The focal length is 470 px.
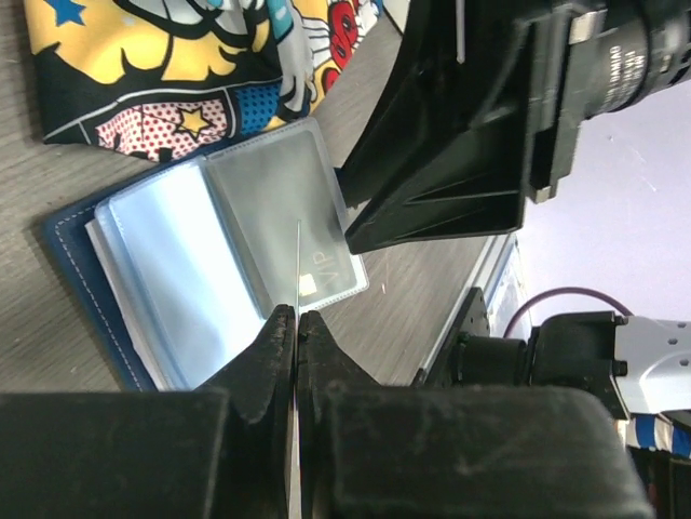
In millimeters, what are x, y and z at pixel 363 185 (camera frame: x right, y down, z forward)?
(9, -38, 245)

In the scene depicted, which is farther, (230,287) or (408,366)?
(408,366)

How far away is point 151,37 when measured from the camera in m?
0.177

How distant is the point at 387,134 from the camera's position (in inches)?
8.97

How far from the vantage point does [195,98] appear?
0.643ft

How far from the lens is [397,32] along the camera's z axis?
40.6 cm

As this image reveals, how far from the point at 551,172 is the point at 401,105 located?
72mm

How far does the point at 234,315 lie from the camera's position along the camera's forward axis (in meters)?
0.219

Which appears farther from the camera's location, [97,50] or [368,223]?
[368,223]

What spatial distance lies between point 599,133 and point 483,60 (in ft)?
1.697

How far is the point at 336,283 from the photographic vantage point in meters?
0.239

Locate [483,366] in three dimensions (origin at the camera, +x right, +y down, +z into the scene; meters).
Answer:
(0.128, 0.100, 0.449)

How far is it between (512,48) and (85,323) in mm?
180

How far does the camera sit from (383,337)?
14.53 inches

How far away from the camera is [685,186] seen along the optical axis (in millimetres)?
599

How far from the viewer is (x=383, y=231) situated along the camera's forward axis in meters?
0.222

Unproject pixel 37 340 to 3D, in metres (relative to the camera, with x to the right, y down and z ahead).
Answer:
(-0.108, 0.028, 0.153)

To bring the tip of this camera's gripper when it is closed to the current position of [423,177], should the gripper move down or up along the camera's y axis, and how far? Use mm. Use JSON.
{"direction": "up", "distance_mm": 54}

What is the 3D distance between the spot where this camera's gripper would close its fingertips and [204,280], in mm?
73

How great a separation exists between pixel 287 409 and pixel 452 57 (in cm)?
17.6

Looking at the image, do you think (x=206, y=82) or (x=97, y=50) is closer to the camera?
(x=97, y=50)

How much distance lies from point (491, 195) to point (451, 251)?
283 mm

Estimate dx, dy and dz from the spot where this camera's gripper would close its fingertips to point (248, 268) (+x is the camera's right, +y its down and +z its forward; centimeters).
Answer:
(-3.1, -1.4, 7.6)

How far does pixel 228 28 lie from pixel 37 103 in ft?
0.286

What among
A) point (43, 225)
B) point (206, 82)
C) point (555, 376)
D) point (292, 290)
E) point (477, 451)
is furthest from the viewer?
point (555, 376)

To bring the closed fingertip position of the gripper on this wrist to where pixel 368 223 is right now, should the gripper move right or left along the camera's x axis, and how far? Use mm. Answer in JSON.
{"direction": "right", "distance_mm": 27}

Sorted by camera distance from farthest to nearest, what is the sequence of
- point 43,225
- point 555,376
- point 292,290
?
point 555,376
point 292,290
point 43,225
